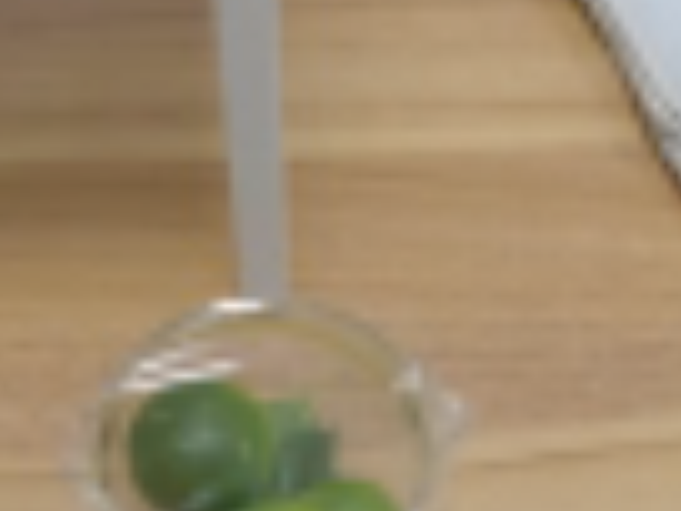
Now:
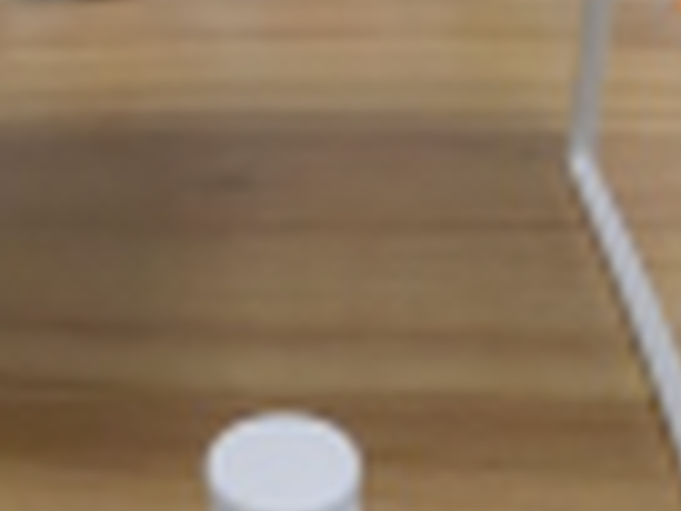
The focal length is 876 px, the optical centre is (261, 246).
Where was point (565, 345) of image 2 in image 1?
[165, 116]
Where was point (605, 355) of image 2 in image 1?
[195, 122]
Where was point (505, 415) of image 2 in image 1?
[85, 178]
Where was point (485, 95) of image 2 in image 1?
out of view
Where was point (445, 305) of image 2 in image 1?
[65, 89]
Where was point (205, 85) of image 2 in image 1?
out of view
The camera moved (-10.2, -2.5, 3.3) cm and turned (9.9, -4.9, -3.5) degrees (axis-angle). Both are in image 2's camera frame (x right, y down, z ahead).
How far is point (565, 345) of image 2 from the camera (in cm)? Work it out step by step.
Same point in image 1: (165, 116)
Lens distortion: too large to triangulate
Depth: about 26.4 cm
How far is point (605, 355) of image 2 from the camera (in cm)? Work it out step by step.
Same point in image 1: (195, 122)
Lens distortion: too large to triangulate
Depth: about 25.8 cm
